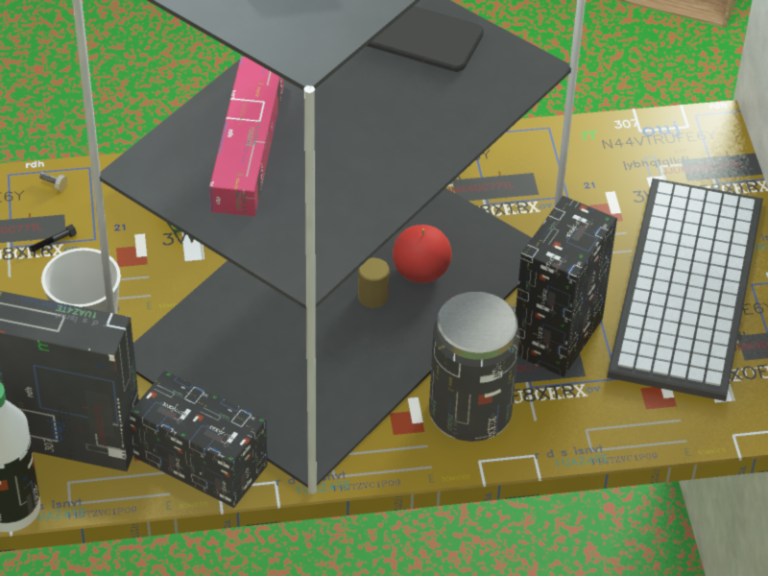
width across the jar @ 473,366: 0.1 m
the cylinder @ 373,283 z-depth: 2.4 m
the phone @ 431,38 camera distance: 2.3 m
